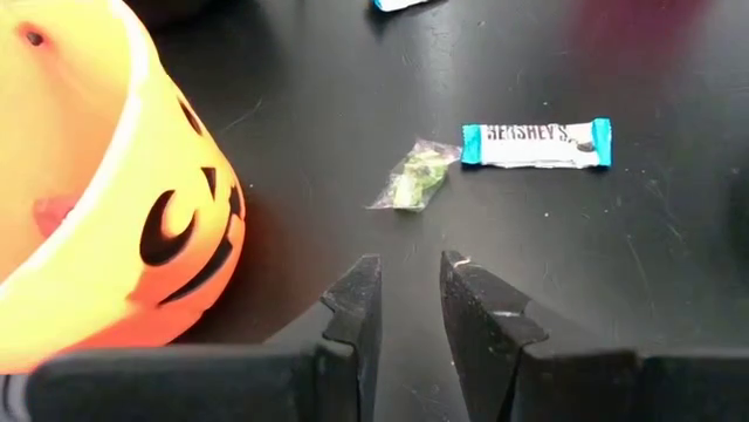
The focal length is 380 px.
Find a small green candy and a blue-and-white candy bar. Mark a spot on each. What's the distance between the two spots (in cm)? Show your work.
Small green candy: pixel (412, 189), depth ~ 23.9 cm
Blue-and-white candy bar: pixel (537, 144), depth ~ 24.4 cm
Gap across the image ~ 8.6 cm
Depth gap = 24.4 - 23.9 = 0.5 cm
Straight-line distance = sqrt(gap across the image**2 + depth gap**2) = sqrt(8.6**2 + 0.5**2) = 8.6 cm
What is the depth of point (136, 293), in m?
0.152
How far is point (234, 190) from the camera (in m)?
0.224
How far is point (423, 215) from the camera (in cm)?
24.1
